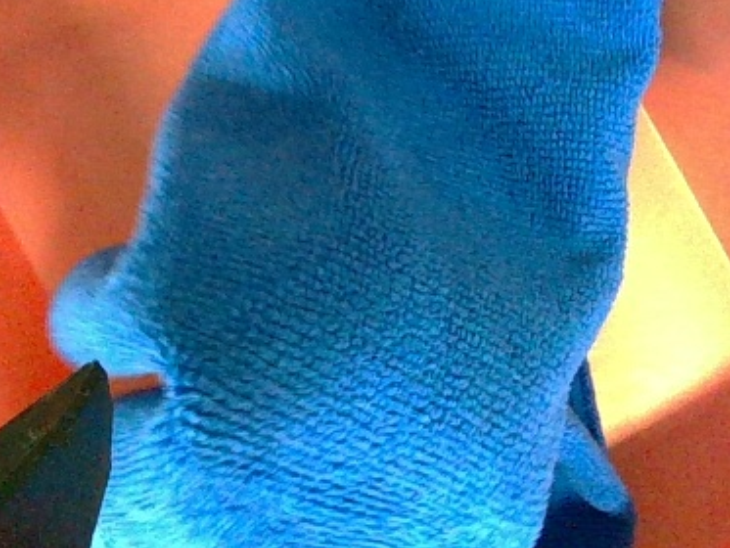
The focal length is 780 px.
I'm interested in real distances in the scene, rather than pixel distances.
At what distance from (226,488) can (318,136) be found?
0.242 ft

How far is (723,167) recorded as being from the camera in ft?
0.830

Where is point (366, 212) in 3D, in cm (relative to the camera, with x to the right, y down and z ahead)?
(0.0, -1.3, 16.1)

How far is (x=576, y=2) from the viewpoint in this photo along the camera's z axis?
0.182 meters

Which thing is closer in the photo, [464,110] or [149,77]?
[464,110]

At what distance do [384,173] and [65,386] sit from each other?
3.55 inches

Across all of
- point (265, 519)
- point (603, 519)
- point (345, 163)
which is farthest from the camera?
point (603, 519)

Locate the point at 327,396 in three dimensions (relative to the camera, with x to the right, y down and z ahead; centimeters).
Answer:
(-0.7, 2.2, 14.6)

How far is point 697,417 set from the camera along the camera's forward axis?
289 millimetres

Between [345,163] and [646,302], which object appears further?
[646,302]

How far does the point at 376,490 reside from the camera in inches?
5.82

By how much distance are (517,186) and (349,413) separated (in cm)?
6.8

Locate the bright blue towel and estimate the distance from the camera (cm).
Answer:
(398, 245), 16.0 cm

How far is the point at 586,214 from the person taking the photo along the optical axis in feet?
0.589

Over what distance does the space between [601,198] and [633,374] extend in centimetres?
12.9

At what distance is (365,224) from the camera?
160mm

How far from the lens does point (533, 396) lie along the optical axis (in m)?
0.159

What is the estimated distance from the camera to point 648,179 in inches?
11.24
